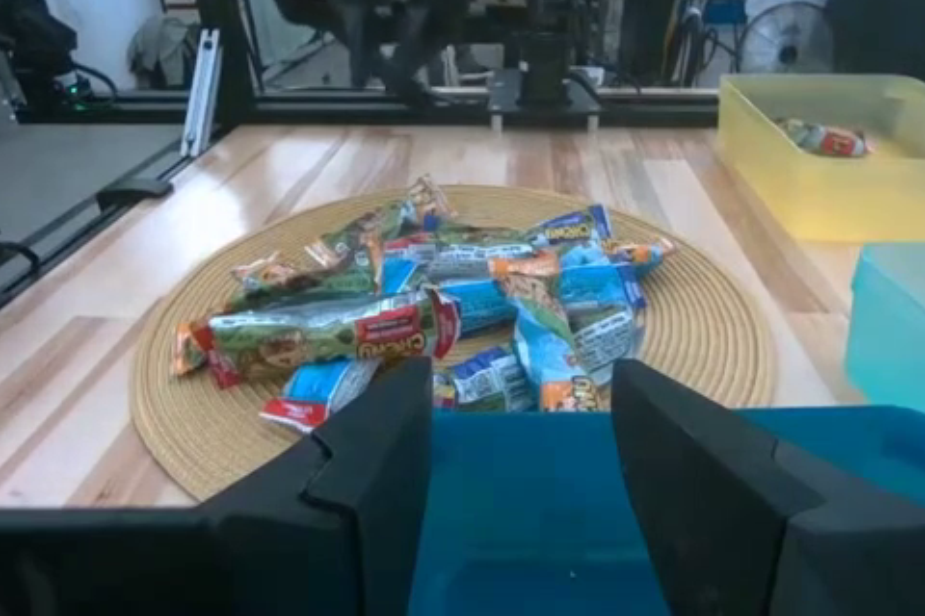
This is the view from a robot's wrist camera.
<question>Euclidean distance, fingertips → the blue tray seen at (887,462)?
A) 18.2 cm B) 8.7 cm</question>
<answer>A)</answer>
